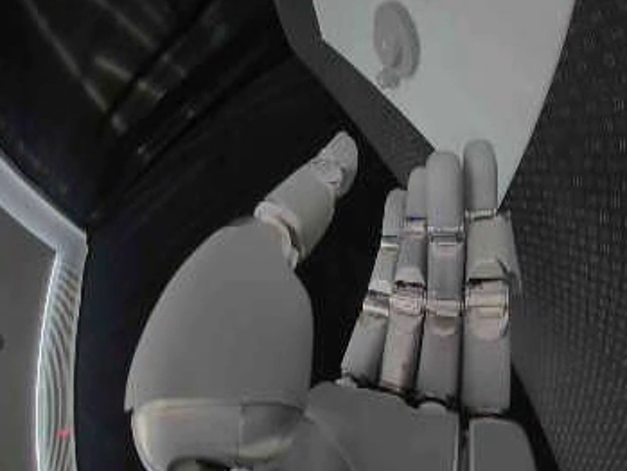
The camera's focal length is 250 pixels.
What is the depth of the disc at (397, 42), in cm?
17.6
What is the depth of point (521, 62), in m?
0.10
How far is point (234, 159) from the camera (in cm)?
112.6
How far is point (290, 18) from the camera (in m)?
0.43
